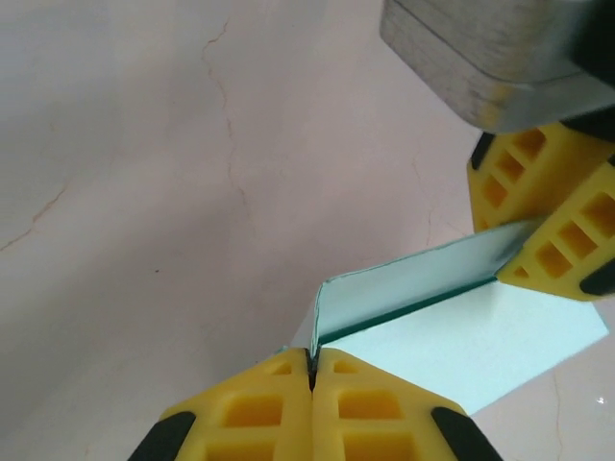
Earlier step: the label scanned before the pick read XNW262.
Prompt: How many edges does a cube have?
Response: A cube has 12 edges.

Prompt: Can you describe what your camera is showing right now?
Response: Yellow gripper fingers are holding a folded pale green-white sheet of card or similar material above a light surface with thin cracks, with a blurry grey metallic object at the upper right.

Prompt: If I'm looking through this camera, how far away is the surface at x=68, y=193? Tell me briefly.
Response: 0.224 m.

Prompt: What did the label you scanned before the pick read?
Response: The label read XNW262.

